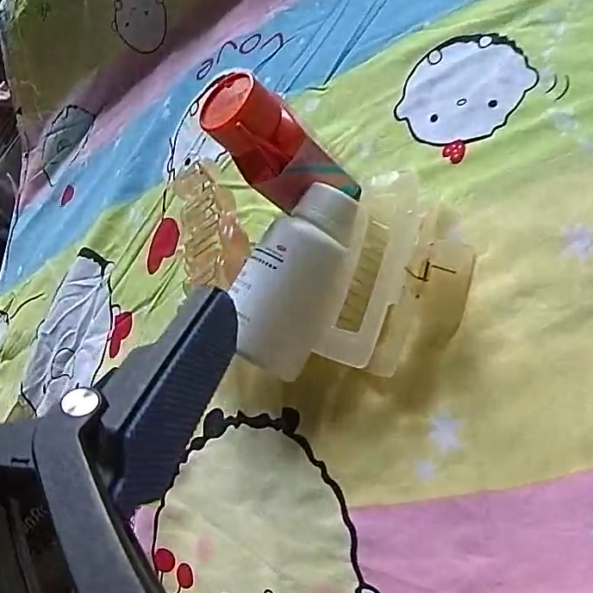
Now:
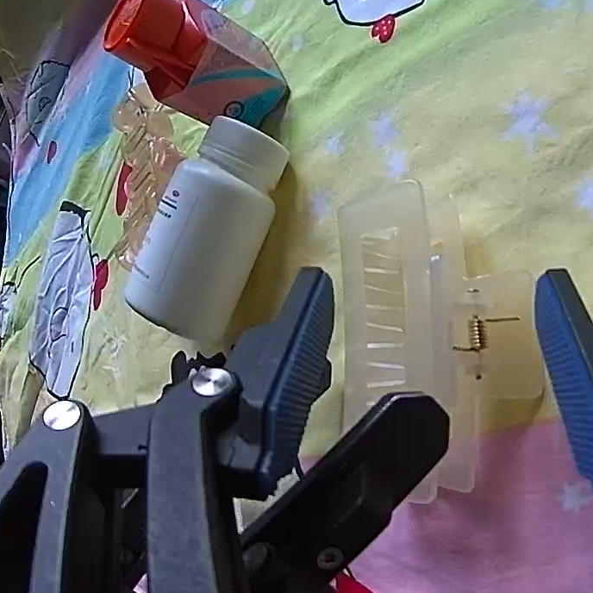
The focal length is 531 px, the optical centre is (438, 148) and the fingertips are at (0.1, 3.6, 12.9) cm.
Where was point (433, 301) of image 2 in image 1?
[491, 382]
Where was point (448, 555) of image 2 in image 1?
[490, 587]
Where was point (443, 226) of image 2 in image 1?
[502, 321]
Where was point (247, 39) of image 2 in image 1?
[322, 137]
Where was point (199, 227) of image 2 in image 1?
[306, 280]
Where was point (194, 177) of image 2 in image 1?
[301, 237]
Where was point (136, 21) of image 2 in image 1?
[243, 108]
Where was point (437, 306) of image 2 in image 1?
[494, 386]
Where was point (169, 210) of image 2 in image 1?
[273, 262]
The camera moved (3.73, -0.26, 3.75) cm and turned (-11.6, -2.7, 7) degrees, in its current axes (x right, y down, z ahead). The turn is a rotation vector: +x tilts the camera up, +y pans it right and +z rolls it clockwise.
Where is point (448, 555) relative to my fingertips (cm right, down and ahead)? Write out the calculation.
Match in image 1: (490, 587)
Lens distortion: too large to triangulate
Estimated depth ≈ 11.8 cm
Right of the camera ≈ 0.3 cm
Down from the camera ≈ 11.6 cm
From the fingertips = (right, down, depth) - fingertips = (0.3, 11.6, 11.8) - (0.1, 3.6, 12.9) = (0.2, 8.0, -1.1) cm
If I closed now, would that point be between the fingertips? no
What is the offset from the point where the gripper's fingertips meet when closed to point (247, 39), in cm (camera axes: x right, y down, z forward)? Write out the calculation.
Match in image 1: (322, 137)
Lens distortion: too large to triangulate
Estimated depth ≈ 23.6 cm
Right of the camera ≈ -9.0 cm
Down from the camera ≈ -5.2 cm
From the fingertips = (right, down, depth) - fingertips = (-9.0, -5.2, 23.6) - (0.1, 3.6, 12.9) = (-9.1, -8.8, 10.7) cm
If I closed now, would that point be between the fingertips? no
